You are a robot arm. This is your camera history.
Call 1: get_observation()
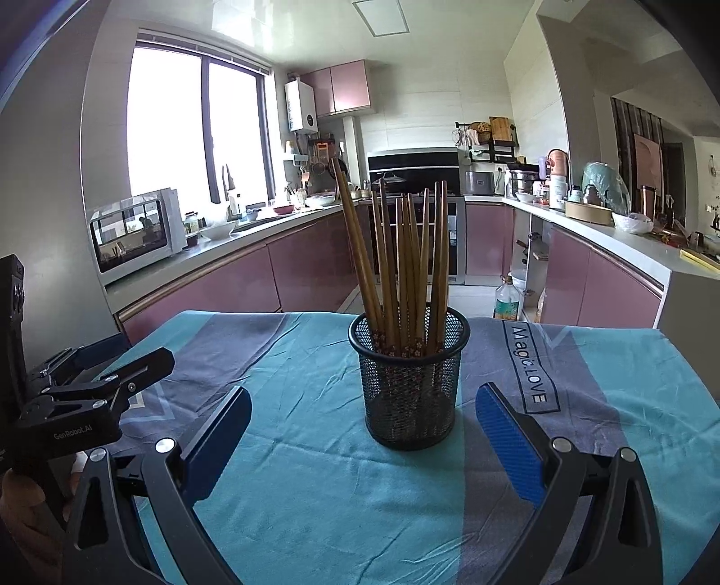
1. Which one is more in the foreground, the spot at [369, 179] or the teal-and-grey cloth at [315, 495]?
teal-and-grey cloth at [315, 495]
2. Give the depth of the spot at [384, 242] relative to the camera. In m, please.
0.22
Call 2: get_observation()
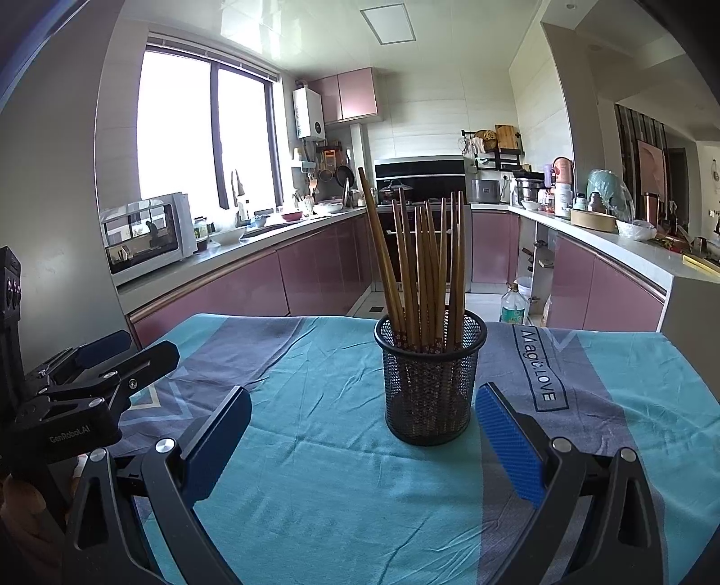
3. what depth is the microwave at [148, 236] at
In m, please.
0.64
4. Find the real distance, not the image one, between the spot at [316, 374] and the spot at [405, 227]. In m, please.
0.18
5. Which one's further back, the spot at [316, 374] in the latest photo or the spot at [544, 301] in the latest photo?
spot at [544, 301] in the latest photo
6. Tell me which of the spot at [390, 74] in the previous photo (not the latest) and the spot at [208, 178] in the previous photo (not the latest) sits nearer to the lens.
spot at [208, 178] in the previous photo (not the latest)
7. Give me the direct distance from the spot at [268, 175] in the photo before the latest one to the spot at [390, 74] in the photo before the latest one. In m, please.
1.54
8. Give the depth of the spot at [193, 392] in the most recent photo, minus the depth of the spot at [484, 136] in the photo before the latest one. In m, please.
-1.65
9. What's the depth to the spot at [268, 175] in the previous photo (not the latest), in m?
1.98
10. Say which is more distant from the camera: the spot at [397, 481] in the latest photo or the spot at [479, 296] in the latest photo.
spot at [479, 296] in the latest photo
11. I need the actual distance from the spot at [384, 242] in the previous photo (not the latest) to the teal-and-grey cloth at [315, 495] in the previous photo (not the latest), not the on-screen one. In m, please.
0.20
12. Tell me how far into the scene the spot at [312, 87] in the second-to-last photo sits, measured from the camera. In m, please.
1.93
